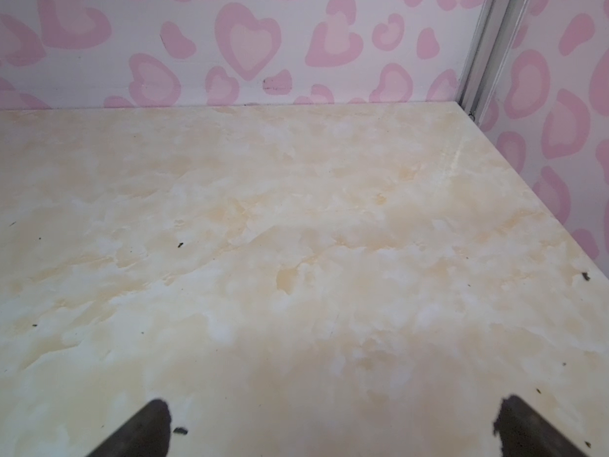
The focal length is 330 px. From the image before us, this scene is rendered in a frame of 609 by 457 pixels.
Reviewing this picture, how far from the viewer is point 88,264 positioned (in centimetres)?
24.0

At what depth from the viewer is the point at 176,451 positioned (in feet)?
0.536

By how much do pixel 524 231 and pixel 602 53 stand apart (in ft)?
0.572

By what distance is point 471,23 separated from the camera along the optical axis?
0.390 metres

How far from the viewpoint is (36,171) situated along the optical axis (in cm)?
30.9

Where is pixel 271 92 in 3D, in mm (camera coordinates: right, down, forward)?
(-41, -163, 428)

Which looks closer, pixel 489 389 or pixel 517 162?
pixel 489 389

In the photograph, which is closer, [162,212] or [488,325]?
[488,325]

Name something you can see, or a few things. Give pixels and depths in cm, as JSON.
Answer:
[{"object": "tabletop", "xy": [272, 238], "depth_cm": 25.7}]

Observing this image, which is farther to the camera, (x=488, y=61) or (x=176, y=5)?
(x=488, y=61)

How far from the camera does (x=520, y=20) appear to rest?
362mm

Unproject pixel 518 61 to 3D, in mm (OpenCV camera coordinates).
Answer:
(255, -186, 372)

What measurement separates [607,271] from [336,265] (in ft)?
0.871

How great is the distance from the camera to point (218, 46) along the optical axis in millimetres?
388

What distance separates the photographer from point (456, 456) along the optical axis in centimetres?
15.8

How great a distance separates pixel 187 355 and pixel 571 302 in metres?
0.255

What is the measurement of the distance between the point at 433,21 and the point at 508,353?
362 millimetres

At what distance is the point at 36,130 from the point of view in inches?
13.89
